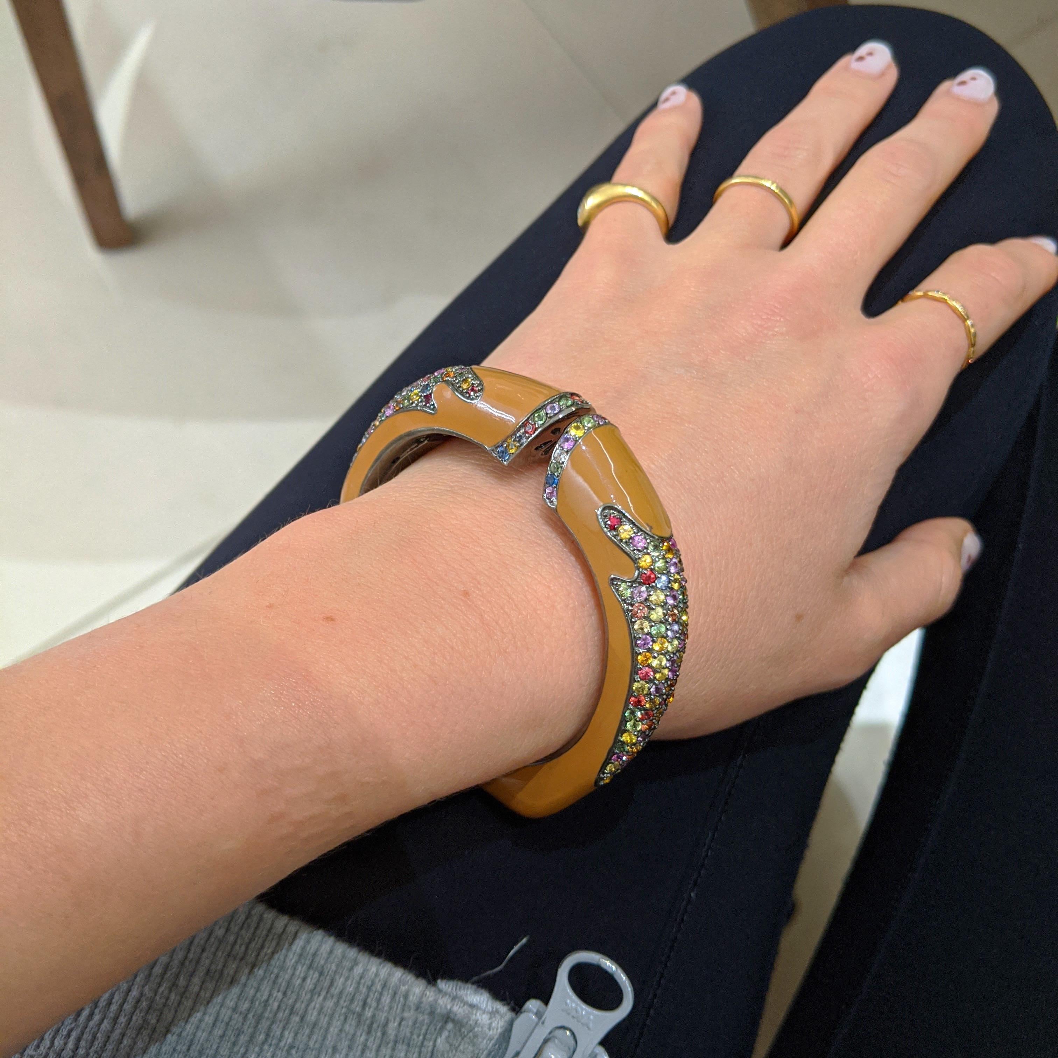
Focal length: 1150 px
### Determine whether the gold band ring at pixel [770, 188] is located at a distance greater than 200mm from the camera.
Yep

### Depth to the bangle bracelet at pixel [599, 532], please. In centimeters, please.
Depth: 18.0cm.

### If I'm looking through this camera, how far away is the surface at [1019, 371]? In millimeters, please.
Estimated at 241mm.

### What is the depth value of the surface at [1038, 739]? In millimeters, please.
230mm.

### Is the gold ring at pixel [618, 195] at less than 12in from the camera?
Yep

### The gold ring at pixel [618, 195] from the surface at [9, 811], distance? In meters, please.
Somewhere around 0.164m.

